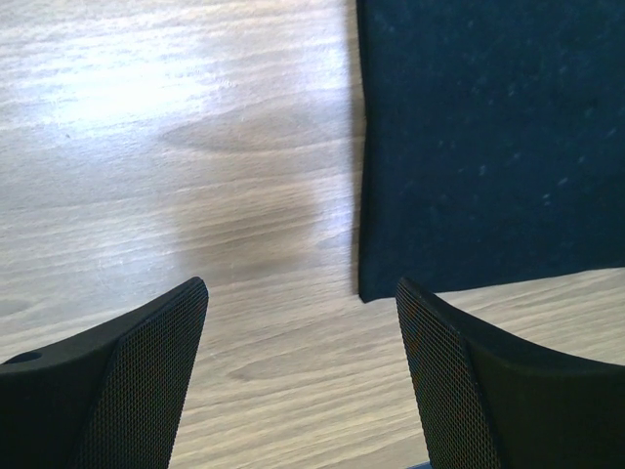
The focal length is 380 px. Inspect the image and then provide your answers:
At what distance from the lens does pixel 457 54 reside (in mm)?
192

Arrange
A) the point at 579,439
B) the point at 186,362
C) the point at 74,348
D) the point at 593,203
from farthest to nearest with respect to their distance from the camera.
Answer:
the point at 593,203, the point at 186,362, the point at 74,348, the point at 579,439

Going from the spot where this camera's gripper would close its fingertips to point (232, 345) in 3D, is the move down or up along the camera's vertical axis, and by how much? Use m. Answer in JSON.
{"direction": "down", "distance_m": 0.044}

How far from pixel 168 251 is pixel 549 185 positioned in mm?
221

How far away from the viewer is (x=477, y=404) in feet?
0.258

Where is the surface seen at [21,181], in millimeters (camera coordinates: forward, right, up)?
(174, -135, 27)

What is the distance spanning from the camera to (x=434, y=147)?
0.202 meters

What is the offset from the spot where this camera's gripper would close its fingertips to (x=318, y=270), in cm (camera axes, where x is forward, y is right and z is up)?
(6.8, 0.8, -0.1)

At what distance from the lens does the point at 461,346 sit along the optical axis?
0.283ft

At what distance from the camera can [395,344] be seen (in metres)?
0.243

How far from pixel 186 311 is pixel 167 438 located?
3.8cm

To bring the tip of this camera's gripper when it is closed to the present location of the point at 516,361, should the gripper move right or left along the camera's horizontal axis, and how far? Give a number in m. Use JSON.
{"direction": "right", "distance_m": 0.043}

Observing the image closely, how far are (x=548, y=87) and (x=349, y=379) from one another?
0.680 ft

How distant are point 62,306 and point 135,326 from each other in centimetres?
12.9

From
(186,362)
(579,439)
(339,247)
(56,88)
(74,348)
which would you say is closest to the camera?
(579,439)

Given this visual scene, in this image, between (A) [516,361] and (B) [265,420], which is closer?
(A) [516,361]

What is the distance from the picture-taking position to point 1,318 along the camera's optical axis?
0.617 ft

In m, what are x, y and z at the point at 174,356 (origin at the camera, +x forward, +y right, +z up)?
(0.117, -0.044, -0.036)

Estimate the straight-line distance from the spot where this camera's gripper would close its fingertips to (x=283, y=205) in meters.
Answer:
0.065

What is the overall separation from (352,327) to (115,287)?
13.4cm

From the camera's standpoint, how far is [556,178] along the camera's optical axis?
227 millimetres

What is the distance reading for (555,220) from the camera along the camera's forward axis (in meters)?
0.235

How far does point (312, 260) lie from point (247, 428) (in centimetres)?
11.6

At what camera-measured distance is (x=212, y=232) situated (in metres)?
0.199

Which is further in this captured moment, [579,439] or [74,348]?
[74,348]

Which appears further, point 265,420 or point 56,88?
point 265,420

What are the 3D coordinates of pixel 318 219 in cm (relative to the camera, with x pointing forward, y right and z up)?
(20.9, 0.2, 1.1)
